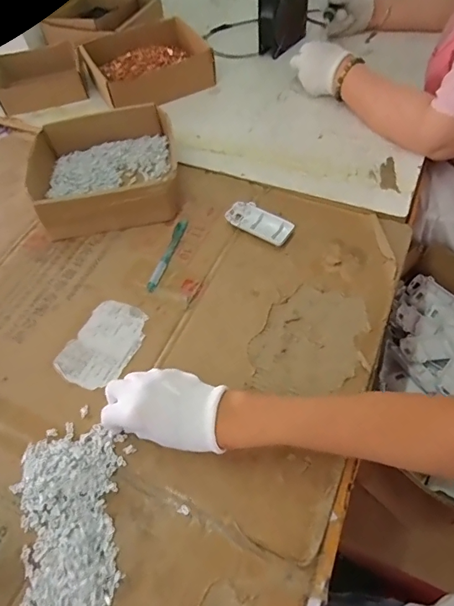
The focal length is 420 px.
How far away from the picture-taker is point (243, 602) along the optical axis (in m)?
0.364

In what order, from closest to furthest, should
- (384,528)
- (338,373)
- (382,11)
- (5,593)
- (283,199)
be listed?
1. (5,593)
2. (338,373)
3. (283,199)
4. (384,528)
5. (382,11)

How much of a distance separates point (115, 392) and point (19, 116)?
630 millimetres

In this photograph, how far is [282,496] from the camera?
1.328 feet

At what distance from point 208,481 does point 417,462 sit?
0.197 meters

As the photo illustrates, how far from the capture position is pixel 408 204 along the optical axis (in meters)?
0.588

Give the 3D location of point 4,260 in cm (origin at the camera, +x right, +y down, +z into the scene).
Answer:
(-32.5, -6.3, 60.9)

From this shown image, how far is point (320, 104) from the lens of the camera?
72.5 centimetres

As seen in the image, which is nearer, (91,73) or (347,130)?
(347,130)

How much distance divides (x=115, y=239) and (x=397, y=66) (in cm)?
59.3

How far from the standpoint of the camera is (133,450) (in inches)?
17.16

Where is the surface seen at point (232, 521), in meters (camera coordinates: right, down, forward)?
(0.006, 0.209, 0.398)

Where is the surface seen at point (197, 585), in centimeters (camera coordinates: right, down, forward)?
(-2.6, 25.3, 37.3)

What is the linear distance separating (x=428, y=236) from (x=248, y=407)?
1.716ft

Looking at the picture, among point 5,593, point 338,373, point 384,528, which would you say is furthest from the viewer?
point 384,528

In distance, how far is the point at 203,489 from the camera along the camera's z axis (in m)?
0.415

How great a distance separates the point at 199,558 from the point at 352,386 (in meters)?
0.232

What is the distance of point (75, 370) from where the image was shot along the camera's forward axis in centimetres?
49.4

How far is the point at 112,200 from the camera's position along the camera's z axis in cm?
57.3

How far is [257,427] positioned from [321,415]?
61 mm

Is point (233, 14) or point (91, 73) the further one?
point (233, 14)

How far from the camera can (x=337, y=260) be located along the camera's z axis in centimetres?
55.5
